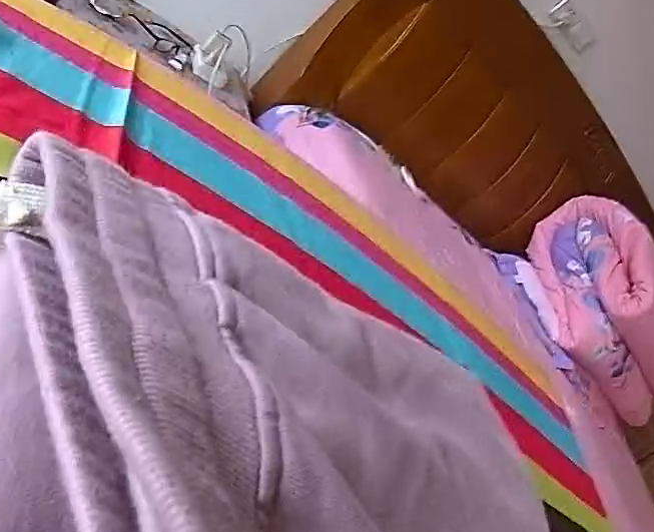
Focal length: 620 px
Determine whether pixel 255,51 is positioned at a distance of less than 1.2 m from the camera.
No
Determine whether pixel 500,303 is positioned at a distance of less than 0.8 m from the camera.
No
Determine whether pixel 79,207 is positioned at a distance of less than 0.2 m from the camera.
Yes
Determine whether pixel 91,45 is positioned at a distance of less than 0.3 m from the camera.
No
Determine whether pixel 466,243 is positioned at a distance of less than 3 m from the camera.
Yes
